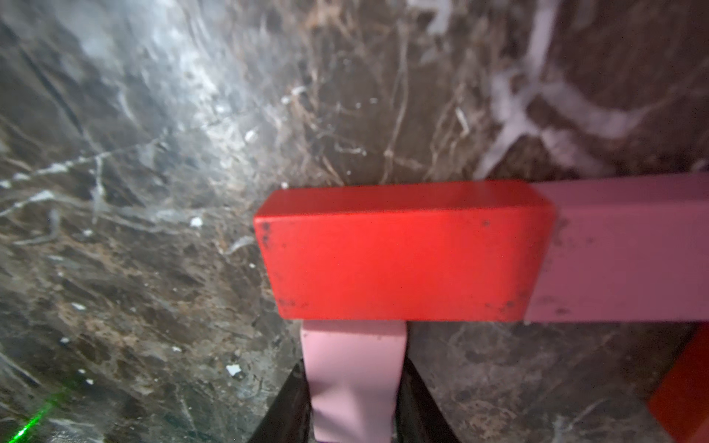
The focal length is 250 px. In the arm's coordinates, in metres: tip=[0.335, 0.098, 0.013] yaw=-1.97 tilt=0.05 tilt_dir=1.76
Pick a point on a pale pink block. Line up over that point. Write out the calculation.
Pale pink block: at (355, 353)
Going straight down, the gripper lands at: (353, 369)
Error right in the picture: about 0.001 m
Error up in the picture: about 0.026 m
Picture right, in the arm's axes = (cos(yaw), sin(yaw)) = (cos(-1.97), sin(-1.97)) = (-0.389, -0.921)
Picture up, in the arm's axes = (-sin(yaw), cos(yaw)) = (0.921, -0.389)
Move = error right * picture right + error up * picture up = 0.001 * (-0.389, -0.921) + 0.026 * (0.921, -0.389) = (0.024, -0.011) m
Target = tip + move = (0.335, 0.098) + (0.024, -0.011) = (0.359, 0.087) m
Distance to move = sqrt(0.024^2 + (-0.011)^2) = 0.026 m
Lined up before the move (within 0.02 m)? 0.026 >= 0.02, so no
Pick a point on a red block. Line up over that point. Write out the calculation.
Red block: at (403, 249)
Going straight down, the gripper lands at: (353, 369)
Error right in the picture: about 0.011 m
Error up in the picture: about 0.060 m
Picture right, in the arm's axes = (cos(yaw), sin(yaw)) = (cos(-1.97), sin(-1.97)) = (-0.389, -0.921)
Picture up, in the arm's axes = (-sin(yaw), cos(yaw)) = (0.921, -0.389)
Move = error right * picture right + error up * picture up = 0.011 * (-0.389, -0.921) + 0.060 * (0.921, -0.389) = (0.051, -0.033) m
Target = tip + move = (0.335, 0.098) + (0.051, -0.033) = (0.386, 0.065) m
Distance to move = sqrt(0.051^2 + (-0.033)^2) = 0.061 m
Lined up before the move (within 0.02 m)? 0.061 >= 0.02, so no
